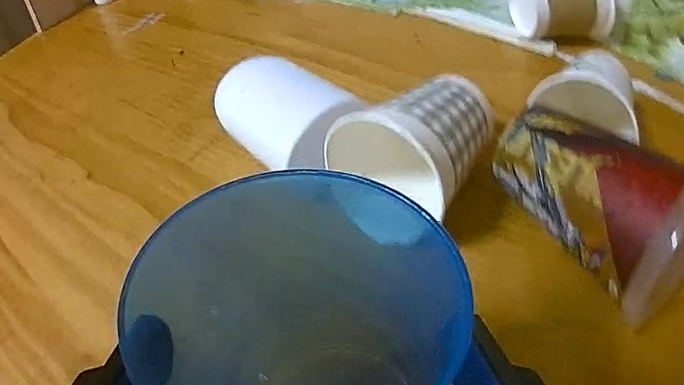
**Question:** If the blue plastic cup at (x=295, y=321) and the white cup at (x=270, y=104) were slid sideways until both sat on one line of sight from the camera, which would be hidden behind the other, the white cup at (x=270, y=104) or the blue plastic cup at (x=295, y=321)?
**Answer:** the white cup

**Question:** Would a stick that only spans the distance from the camera to the blue plastic cup at (x=295, y=321) be long enough to touch the white cup at (x=270, y=104) from the camera?
**Answer:** no

**Question:** If a scanner read this picture from top to bottom, which of the white cup at (x=270, y=104) or the blue plastic cup at (x=295, y=321) would get scanned last?
**Answer:** the blue plastic cup

